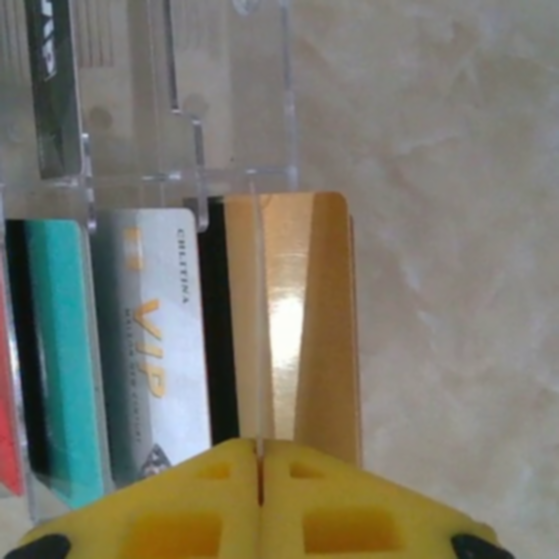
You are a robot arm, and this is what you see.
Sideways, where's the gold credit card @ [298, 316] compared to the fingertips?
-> right: 10 mm
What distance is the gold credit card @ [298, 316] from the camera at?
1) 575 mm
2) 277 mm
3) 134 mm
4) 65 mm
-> 3
